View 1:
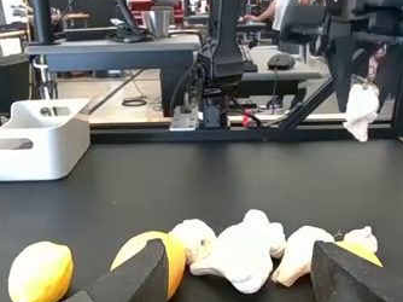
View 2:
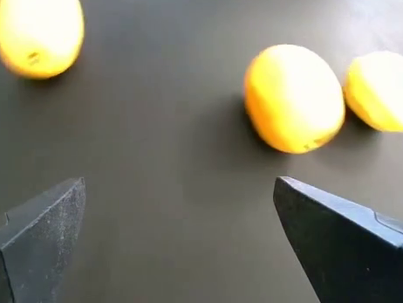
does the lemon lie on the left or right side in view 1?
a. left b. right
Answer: a
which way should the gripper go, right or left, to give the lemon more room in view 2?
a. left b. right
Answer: a
